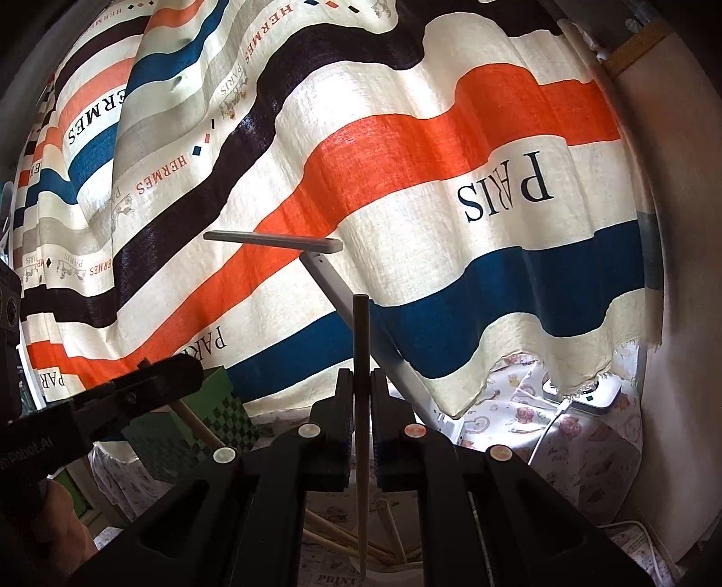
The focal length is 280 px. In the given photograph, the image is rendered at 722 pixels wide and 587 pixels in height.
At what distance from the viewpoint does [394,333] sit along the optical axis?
24.0 centimetres

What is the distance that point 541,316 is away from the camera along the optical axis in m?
0.189

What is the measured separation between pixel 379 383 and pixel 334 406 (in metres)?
0.025

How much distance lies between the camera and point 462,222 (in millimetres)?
232

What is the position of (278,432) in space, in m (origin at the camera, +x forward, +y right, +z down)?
(0.383, -0.127, 0.197)

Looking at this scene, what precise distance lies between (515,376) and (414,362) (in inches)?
7.52

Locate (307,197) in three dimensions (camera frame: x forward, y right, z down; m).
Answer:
(0.267, -0.055, -0.110)

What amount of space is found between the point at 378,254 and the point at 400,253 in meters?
0.017

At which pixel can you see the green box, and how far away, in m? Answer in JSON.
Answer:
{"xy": [217, 420], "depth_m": 0.312}

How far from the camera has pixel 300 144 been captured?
0.687ft

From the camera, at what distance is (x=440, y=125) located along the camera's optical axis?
0.214 metres

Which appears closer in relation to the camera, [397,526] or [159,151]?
[397,526]

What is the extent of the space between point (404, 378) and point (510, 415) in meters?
0.146

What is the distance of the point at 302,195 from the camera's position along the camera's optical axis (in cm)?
27.2

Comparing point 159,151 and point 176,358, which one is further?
point 159,151

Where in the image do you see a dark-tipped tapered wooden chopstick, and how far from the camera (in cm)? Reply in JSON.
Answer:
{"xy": [361, 343], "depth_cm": 11.8}

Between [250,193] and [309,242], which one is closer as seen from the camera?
[309,242]

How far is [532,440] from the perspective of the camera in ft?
0.729

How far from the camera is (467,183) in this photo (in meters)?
0.226
